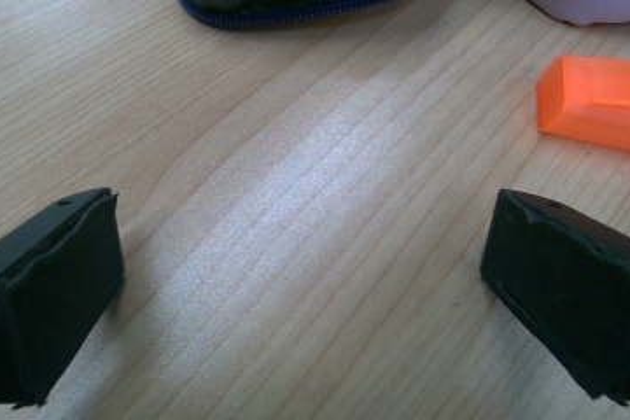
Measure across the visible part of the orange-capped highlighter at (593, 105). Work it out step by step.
True size ≈ 2.4 cm
Endpoints: (591, 143), (596, 59)
Size in pixels = sqrt((596 - 591)^2 + (143 - 59)^2) = 84 px
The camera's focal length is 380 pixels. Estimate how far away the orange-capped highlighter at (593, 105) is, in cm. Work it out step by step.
Depth = focal length * true size / size in pixels = 380 * 2.4 / 84 = 10.9 cm
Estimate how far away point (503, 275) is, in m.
0.082
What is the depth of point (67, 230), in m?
0.069
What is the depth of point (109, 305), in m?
0.094
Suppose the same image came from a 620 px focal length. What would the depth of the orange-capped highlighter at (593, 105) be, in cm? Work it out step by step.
Depth = focal length * true size / size in pixels = 620 * 2.4 / 84 = 17.7 cm
